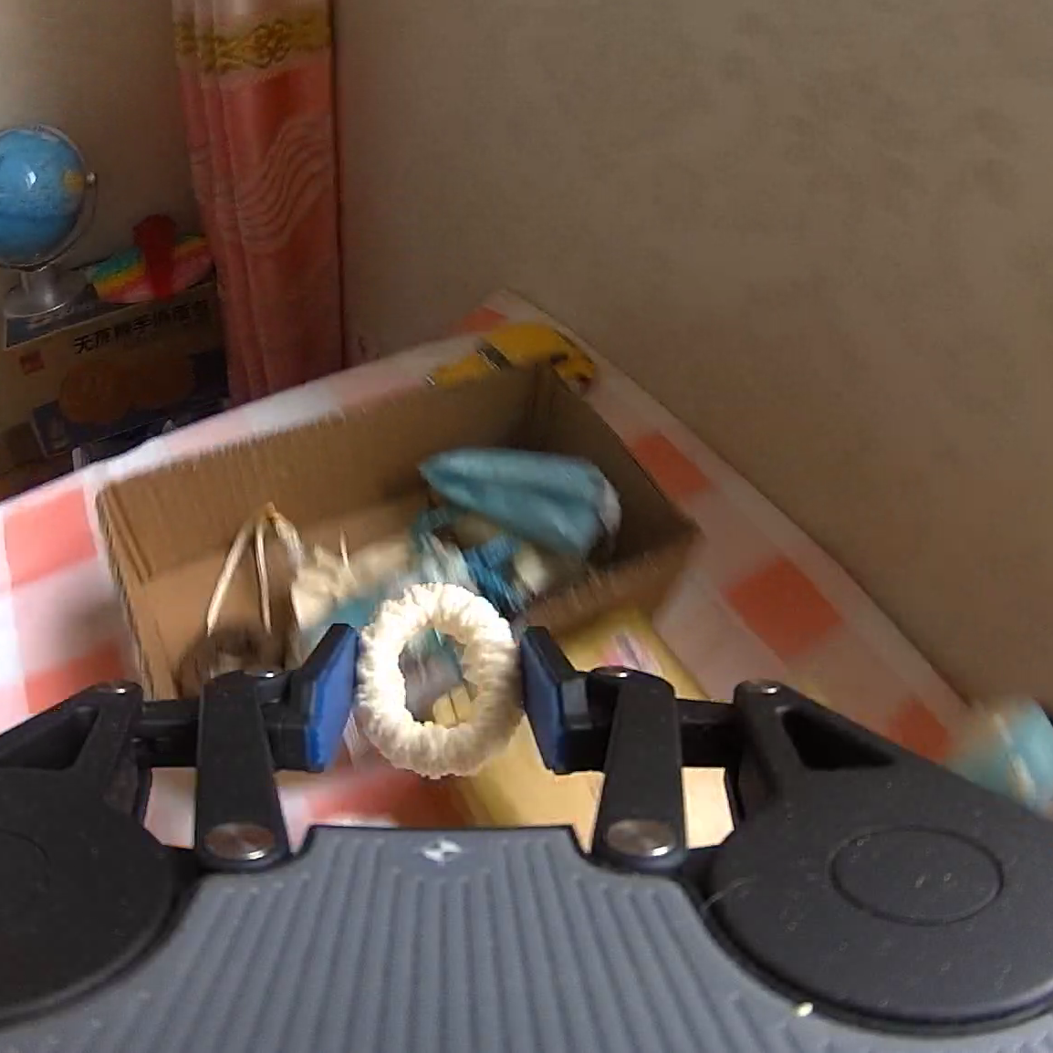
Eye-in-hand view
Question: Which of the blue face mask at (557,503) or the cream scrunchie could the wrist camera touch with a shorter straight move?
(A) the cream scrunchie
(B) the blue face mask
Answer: (A)

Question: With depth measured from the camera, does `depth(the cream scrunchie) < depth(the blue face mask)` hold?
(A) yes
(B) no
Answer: (A)

